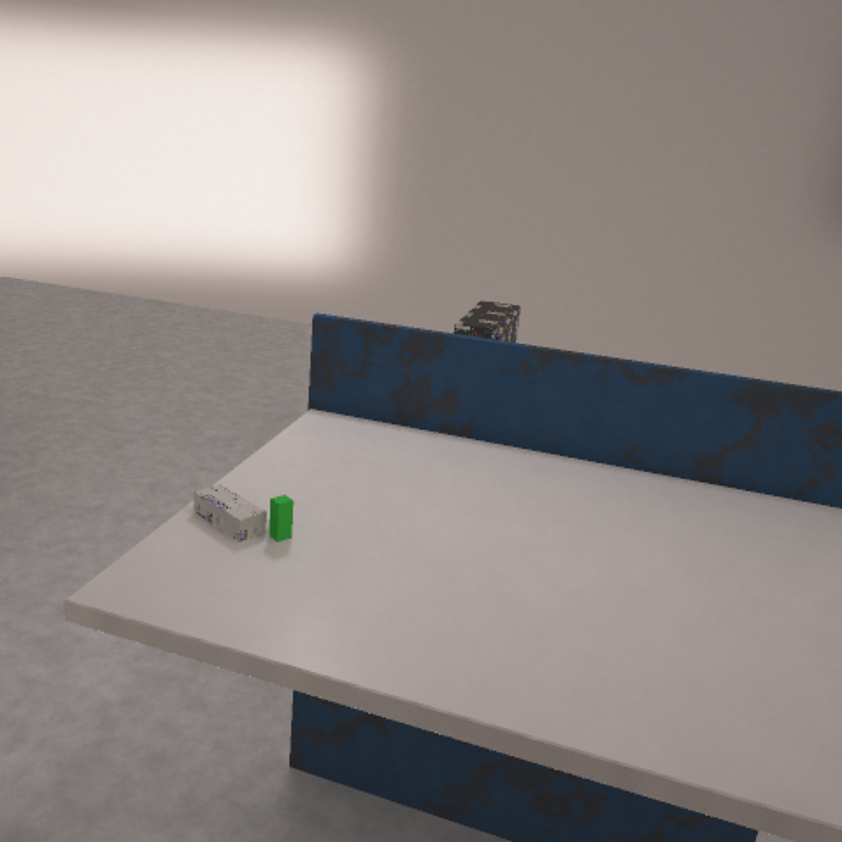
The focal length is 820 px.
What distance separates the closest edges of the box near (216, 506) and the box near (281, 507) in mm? 10
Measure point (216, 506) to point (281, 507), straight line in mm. 96
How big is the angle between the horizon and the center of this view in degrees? 20
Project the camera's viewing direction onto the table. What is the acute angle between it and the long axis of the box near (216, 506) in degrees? 51
